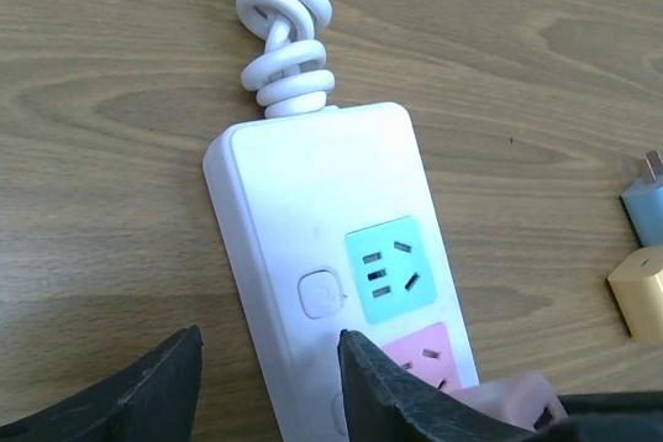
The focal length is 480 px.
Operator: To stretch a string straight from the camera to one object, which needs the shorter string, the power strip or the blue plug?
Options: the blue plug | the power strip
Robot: the power strip
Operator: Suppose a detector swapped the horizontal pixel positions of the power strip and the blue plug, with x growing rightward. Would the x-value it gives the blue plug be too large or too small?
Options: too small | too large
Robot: too small
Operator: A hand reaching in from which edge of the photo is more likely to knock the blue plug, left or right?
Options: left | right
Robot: right
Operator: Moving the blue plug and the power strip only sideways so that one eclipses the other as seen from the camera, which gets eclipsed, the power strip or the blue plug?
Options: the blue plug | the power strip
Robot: the blue plug
